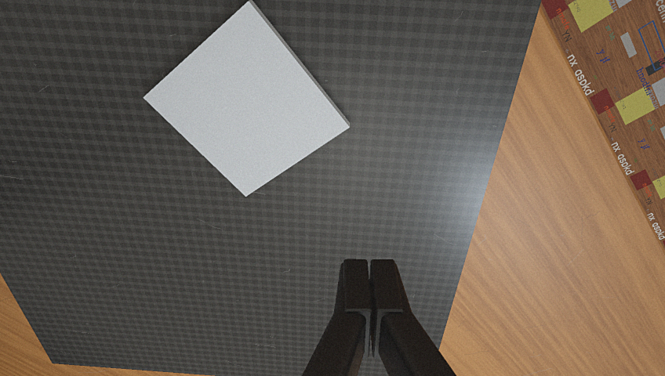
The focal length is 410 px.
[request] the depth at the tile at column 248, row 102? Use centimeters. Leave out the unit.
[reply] 28.2
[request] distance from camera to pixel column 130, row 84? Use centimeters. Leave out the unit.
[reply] 28.8
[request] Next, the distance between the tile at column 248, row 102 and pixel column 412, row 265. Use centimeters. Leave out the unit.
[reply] 20.3
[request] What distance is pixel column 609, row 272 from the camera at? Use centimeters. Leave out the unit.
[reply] 35.9
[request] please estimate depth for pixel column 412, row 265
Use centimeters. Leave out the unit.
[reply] 36.8
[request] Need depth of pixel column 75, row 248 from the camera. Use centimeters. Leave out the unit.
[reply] 38.0
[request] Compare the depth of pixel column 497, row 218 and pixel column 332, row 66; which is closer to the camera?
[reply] pixel column 332, row 66
